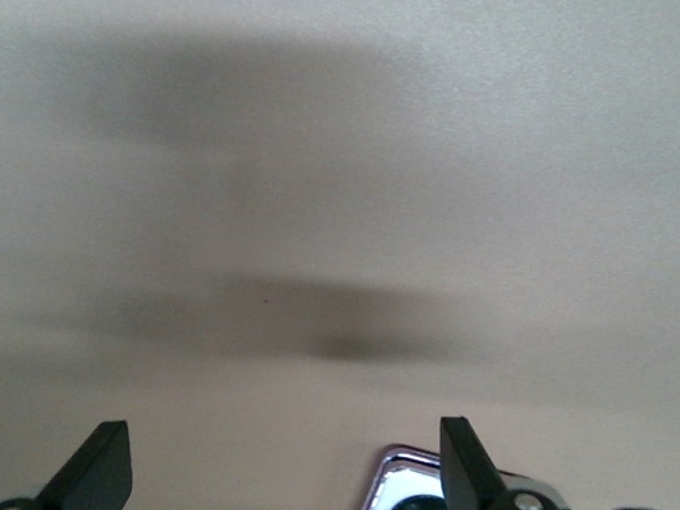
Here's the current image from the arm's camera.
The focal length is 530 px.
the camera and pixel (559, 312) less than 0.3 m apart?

Yep.

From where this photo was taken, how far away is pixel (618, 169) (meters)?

0.192 m.

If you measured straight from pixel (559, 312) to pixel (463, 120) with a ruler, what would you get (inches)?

3.4 in.

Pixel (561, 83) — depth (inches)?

7.2 in.

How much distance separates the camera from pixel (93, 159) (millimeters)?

191 mm.

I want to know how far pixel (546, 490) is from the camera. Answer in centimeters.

24.1 cm.

